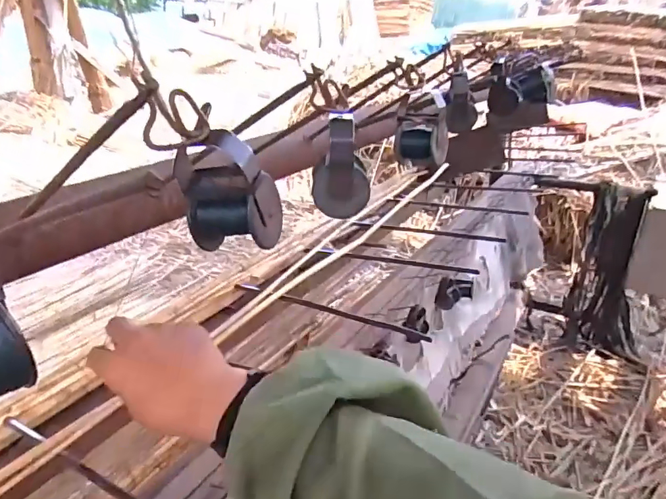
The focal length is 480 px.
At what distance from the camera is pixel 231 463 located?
0.267m

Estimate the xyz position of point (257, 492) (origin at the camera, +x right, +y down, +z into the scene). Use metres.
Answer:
(-0.044, 0.142, 0.278)

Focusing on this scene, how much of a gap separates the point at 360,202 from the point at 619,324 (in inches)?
70.95

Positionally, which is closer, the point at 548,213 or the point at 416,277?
the point at 416,277

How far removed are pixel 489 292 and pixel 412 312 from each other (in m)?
0.508

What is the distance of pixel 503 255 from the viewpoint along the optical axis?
5.032ft

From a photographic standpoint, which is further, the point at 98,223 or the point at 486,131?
the point at 486,131

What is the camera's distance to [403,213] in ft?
4.098

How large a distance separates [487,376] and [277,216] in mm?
1203

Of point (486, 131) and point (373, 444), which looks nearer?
point (373, 444)

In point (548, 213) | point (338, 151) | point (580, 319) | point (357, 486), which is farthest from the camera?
point (548, 213)

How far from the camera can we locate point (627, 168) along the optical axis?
2.475 meters

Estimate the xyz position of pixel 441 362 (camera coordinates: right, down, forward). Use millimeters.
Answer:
(264, 276, 1176)

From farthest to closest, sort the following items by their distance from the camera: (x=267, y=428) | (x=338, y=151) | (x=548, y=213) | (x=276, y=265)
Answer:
(x=548, y=213), (x=276, y=265), (x=338, y=151), (x=267, y=428)

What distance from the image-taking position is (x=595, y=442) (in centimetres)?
148.6

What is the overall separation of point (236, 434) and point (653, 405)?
1738mm

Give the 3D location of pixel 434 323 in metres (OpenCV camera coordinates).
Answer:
(0.242, 0.179, 1.162)

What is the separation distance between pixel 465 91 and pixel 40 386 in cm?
60.0

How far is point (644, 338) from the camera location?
2002 mm

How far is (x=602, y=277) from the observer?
1.819m

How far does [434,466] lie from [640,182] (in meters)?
2.607

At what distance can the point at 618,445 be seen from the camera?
1.456 m

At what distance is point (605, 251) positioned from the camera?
1.781m
